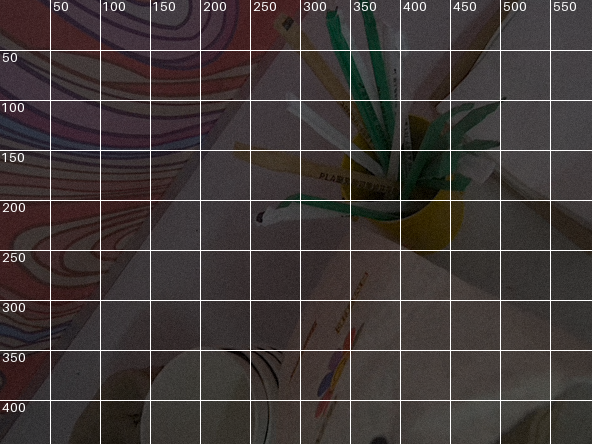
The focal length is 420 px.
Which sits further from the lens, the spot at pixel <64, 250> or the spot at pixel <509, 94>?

the spot at pixel <64, 250>

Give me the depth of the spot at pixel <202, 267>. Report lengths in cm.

54.8 cm

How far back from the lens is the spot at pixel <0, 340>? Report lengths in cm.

59.0 cm

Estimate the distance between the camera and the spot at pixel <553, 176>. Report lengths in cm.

34.7 cm

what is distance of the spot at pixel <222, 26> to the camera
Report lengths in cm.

57.2 cm

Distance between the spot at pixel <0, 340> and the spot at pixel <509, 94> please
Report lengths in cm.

64.0 cm

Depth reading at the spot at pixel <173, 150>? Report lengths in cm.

61.5 cm

